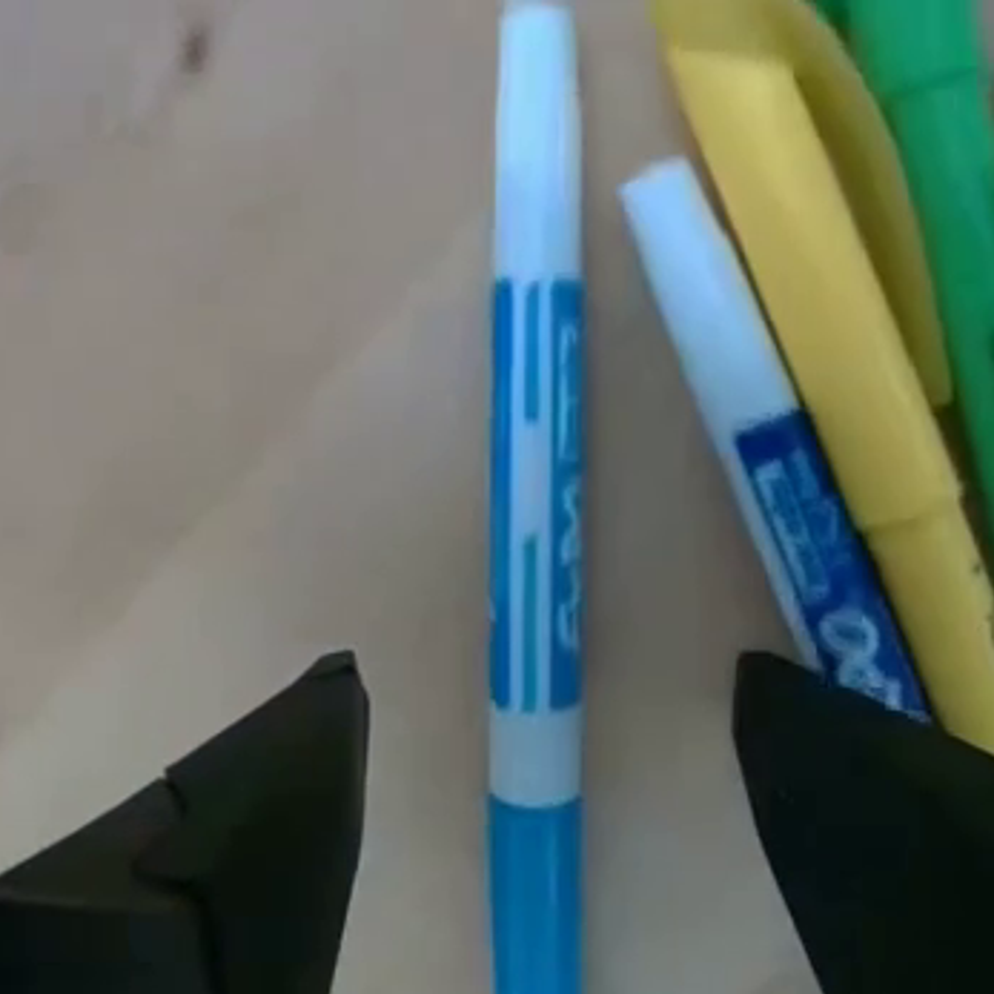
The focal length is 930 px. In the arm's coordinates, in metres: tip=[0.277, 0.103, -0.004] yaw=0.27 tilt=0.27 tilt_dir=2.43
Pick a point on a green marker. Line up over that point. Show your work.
Green marker: pixel (918, 47)
Where the gripper would land: (544, 677)
Gap right in the picture ≈ 0.039 m
Gap up in the picture ≈ 0.069 m
Picture right, in the arm's axes = (cos(yaw), sin(yaw)) = (cos(0.27), sin(0.27)) = (0.964, 0.267)
Picture up, in the arm's axes = (-sin(yaw), cos(yaw)) = (-0.267, 0.964)
Move = gap right * picture right + gap up * picture up = 0.039 * (0.964, 0.267) + 0.069 * (-0.267, 0.964) = (0.019, 0.077) m
New position = tip + move = (0.277, 0.103) + (0.019, 0.077) = (0.296, 0.180) m
Length of the move = sqrt(0.019^2 + 0.077^2) = 0.079 m
Lined up before moving (within 0.02 m)? 0.079 >= 0.02, so no
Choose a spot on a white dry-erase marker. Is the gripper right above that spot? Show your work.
White dry-erase marker: pixel (823, 571)
Where the gripper would land: (544, 677)
Gap right in the picture ≈ 0.031 m
Gap up in the picture ≈ 0.014 m
Picture right, in the arm's axes = (cos(yaw), sin(yaw)) = (cos(0.27), sin(0.27)) = (0.964, 0.267)
Picture up, in the arm's axes = (-sin(yaw), cos(yaw)) = (-0.267, 0.964)
Move = gap right * picture right + gap up * picture up = 0.031 * (0.964, 0.267) + 0.014 * (-0.267, 0.964) = (0.026, 0.022) m
New position = tip + move = (0.277, 0.103) + (0.026, 0.022) = (0.303, 0.125) m
Length of the move = sqrt(0.026^2 + 0.022^2) = 0.034 m
Lined up (within 0.02 m)? 0.034 >= 0.02, so no
